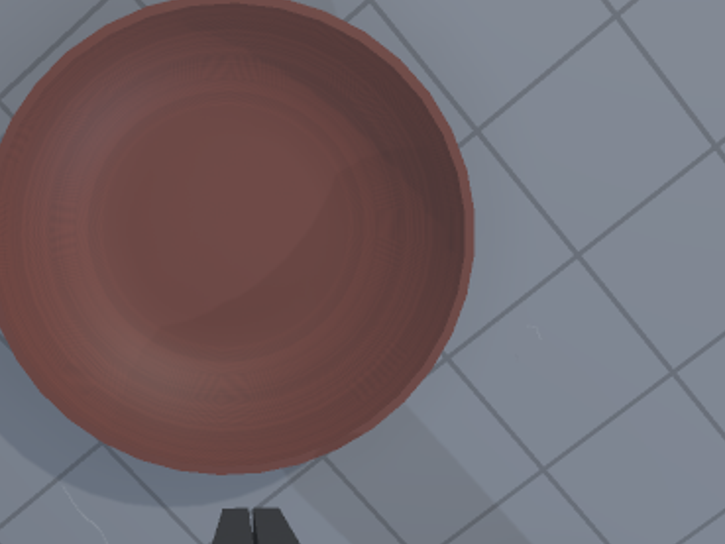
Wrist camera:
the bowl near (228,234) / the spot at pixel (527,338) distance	11.2 cm.
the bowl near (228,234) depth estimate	34.5 cm.
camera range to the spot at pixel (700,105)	36.2 cm.
